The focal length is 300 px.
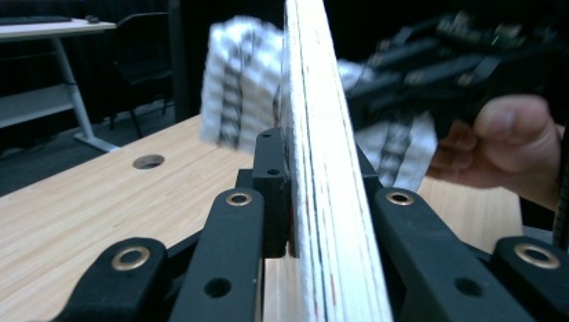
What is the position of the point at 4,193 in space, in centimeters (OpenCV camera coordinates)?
(-129.3, 15.0, 135.2)

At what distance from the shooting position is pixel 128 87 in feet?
5.457

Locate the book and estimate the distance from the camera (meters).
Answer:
(321, 167), 0.070 meters

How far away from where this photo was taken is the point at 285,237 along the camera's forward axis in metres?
0.086

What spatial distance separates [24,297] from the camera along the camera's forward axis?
26.7 centimetres

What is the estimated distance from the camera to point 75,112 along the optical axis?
1863mm

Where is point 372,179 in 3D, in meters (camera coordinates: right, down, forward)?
(0.024, 0.005, 0.081)

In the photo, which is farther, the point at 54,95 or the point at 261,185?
the point at 54,95

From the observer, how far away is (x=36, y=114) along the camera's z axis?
1.577 m

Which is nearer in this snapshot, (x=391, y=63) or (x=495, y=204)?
(x=391, y=63)

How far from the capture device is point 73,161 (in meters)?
1.599

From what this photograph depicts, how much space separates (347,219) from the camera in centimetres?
6.3

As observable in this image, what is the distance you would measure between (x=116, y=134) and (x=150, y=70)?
18.79 inches

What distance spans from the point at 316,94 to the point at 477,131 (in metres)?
0.120

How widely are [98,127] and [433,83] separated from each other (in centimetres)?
227.2

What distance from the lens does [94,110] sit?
193.1 centimetres

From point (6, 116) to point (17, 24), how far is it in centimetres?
46.5

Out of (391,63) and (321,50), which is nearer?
(321,50)
